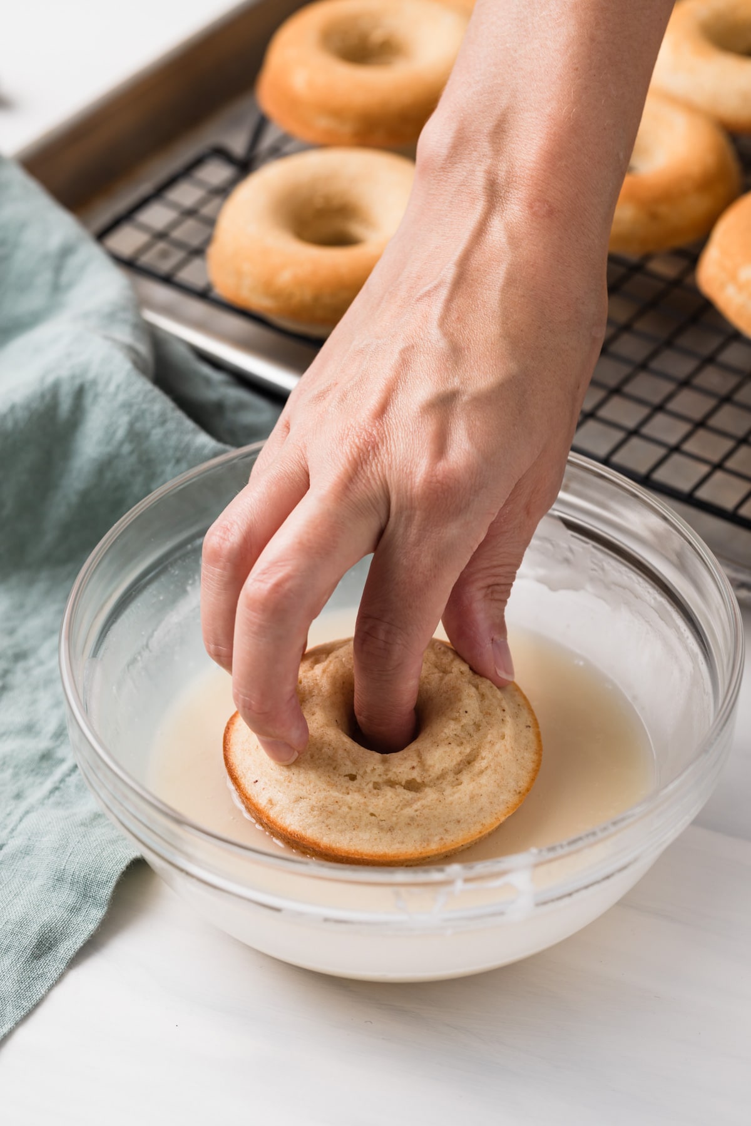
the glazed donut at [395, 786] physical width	0.072 metres.
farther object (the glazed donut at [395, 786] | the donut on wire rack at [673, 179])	The donut on wire rack.
